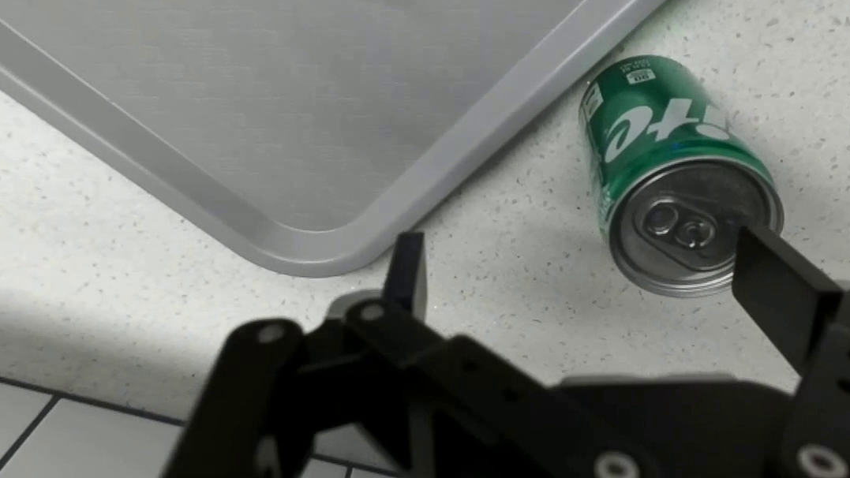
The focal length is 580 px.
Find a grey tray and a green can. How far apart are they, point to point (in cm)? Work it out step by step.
Grey tray: pixel (297, 90), depth ≈ 27.6 cm
Green can: pixel (683, 181), depth ≈ 17.6 cm
Offset in the image plane ≈ 15.5 cm
Depth offset = 27.6 − 17.6 = 10.0 cm
Straight-line distance = √(offset in the image plane² + depth offset²) = √(15.5² + 10.0²) = 18.4 cm
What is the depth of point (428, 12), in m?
0.255
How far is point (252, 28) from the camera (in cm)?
26.2
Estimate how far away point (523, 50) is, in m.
0.261
